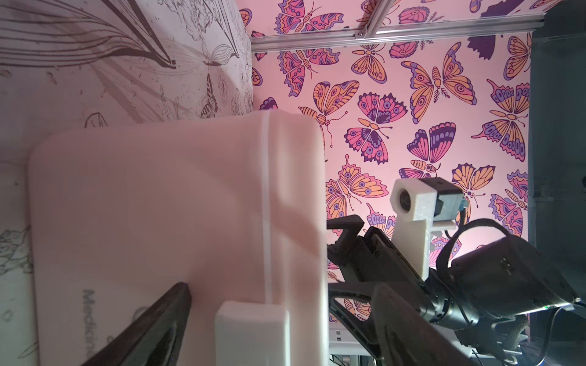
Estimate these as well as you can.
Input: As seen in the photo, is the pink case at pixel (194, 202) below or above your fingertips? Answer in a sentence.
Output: The pink case at pixel (194, 202) appears above the fingertips in the photo.
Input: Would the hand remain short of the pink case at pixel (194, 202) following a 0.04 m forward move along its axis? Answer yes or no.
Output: no
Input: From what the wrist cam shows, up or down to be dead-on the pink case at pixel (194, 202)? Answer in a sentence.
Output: Pointing the TCP at the pink case at pixel (194, 202) means moving it in the image up.
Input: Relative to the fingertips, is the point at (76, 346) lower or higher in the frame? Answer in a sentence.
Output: In the frame, the point at (76, 346) appears lower than the fingertips.
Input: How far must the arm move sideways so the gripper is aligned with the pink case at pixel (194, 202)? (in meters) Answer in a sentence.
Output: The side offset from the fingertips to the pink case at pixel (194, 202) works out to 0.040 m left.
